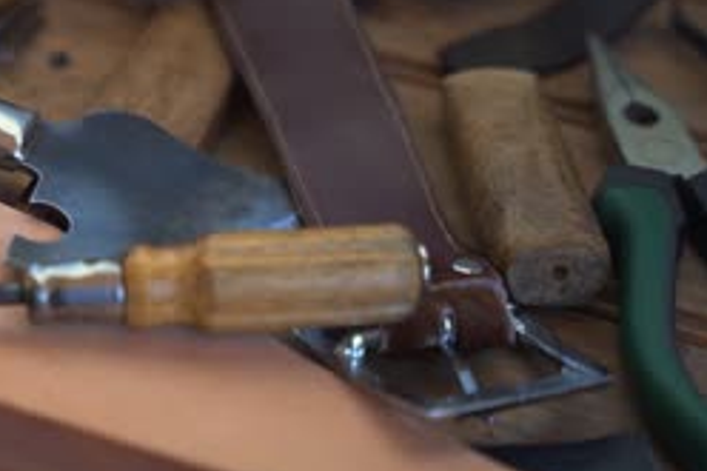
The curved metal blade located at <138, 189> sits fifty-nine centimetres from the camera.
